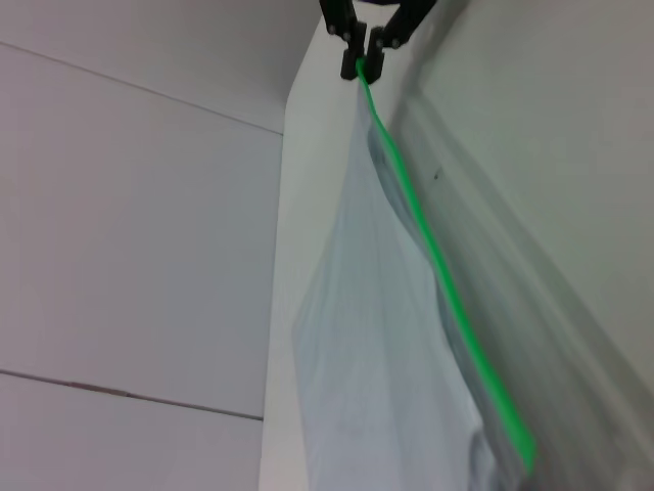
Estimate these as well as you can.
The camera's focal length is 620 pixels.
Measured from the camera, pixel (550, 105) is 25.8 cm away.
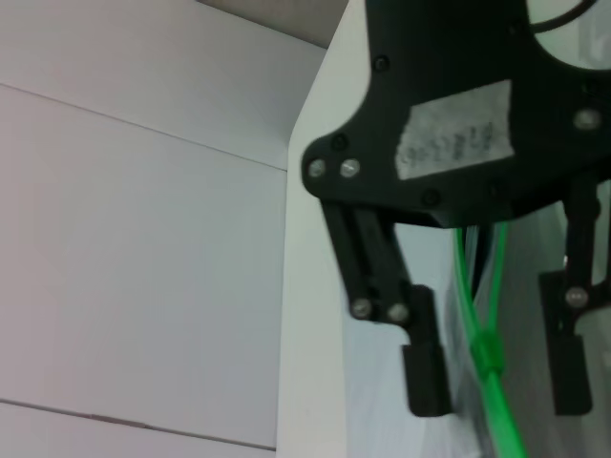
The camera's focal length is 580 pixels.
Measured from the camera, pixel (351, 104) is 60.0 cm away.
